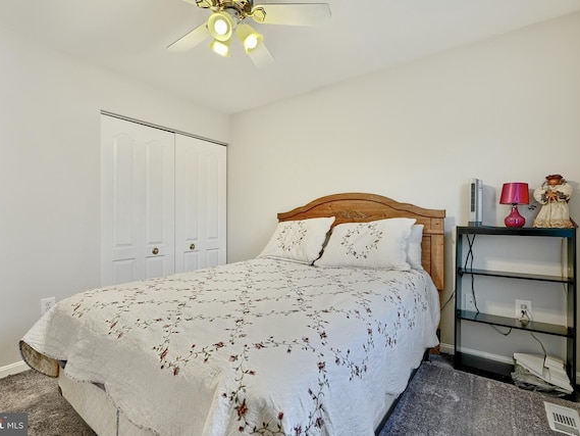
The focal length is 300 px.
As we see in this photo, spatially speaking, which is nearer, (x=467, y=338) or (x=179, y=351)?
(x=179, y=351)

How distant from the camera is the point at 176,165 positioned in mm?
3290

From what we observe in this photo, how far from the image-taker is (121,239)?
9.20 feet

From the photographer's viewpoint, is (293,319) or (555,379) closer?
(293,319)

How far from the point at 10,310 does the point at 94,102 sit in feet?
5.75

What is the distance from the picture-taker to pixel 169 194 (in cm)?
321

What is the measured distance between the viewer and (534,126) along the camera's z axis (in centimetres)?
217

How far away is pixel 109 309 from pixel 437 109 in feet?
8.82

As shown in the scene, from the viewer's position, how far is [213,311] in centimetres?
129

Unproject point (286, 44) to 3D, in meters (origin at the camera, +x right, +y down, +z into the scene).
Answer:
(-0.02, -1.34, 2.35)

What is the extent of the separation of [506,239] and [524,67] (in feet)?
4.04

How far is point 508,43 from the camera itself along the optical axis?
2.27 metres

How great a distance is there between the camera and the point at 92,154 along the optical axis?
259 cm

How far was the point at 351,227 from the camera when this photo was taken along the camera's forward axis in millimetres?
2602

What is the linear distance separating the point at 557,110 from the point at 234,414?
2659mm

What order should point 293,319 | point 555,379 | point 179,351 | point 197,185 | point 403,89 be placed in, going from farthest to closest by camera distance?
1. point 197,185
2. point 403,89
3. point 555,379
4. point 293,319
5. point 179,351

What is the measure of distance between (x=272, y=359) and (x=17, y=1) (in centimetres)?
259

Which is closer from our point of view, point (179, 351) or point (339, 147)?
point (179, 351)

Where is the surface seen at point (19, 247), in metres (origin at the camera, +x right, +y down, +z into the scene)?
(-1.96, 0.21, 2.16)

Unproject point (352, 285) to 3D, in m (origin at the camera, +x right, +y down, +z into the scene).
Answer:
(0.36, 0.39, 1.79)

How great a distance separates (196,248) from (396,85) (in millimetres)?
2656

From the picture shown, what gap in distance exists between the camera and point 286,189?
343 centimetres

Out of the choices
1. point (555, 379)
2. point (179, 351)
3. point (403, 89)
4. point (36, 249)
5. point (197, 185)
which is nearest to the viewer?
point (179, 351)
